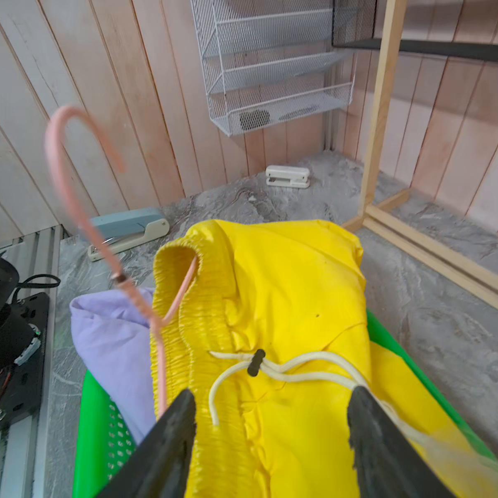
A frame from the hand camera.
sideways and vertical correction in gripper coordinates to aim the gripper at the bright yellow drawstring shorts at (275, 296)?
Move the gripper 0.1 cm to the left and 7.2 cm down.
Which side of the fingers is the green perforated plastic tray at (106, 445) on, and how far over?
Something like 13.5 cm to the left.
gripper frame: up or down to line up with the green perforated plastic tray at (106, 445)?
In the end effector's frame, the vertical direction toward the green perforated plastic tray at (106, 445) is down.
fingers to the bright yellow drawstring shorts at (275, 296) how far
The gap is 17.2 cm.
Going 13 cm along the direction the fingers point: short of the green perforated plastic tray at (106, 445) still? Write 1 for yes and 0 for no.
0
